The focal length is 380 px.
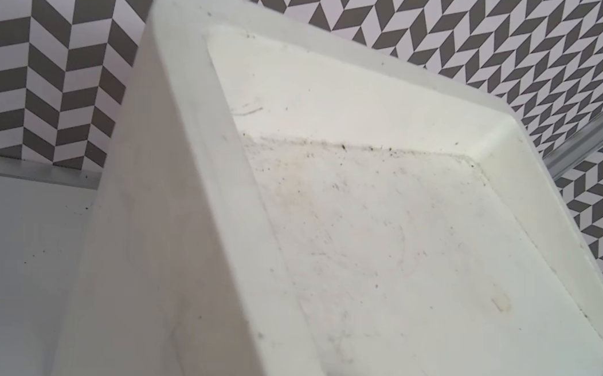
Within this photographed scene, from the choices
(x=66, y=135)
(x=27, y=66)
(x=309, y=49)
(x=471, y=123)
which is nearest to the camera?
(x=309, y=49)

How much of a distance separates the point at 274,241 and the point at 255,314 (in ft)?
0.056

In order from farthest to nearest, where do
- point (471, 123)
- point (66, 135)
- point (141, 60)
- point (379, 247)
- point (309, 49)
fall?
point (66, 135) → point (471, 123) → point (379, 247) → point (309, 49) → point (141, 60)

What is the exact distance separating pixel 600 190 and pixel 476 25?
430mm

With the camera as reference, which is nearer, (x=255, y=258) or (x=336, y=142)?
(x=255, y=258)

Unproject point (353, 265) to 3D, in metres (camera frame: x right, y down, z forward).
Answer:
(0.021, 0.029, 0.149)

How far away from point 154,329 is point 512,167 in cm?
26.0

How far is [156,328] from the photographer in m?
0.103

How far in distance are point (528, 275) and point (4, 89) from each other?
410 mm

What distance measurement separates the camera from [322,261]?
14.1 centimetres

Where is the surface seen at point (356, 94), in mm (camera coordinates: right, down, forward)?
(23, -34, 162)

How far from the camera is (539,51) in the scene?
0.512m

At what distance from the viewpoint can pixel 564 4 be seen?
1.539 ft

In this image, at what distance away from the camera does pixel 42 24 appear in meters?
0.299

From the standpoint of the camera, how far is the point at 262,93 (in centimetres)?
13.8

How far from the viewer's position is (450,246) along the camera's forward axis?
0.647ft

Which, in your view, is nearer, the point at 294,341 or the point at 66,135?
the point at 294,341

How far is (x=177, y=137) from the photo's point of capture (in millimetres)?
94

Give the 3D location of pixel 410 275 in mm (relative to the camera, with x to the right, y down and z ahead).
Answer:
(47, 36, 165)

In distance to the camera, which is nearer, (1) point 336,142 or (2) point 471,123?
(1) point 336,142

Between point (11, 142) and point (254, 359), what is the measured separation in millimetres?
389

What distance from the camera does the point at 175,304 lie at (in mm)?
95

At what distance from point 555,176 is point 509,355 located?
0.665 m
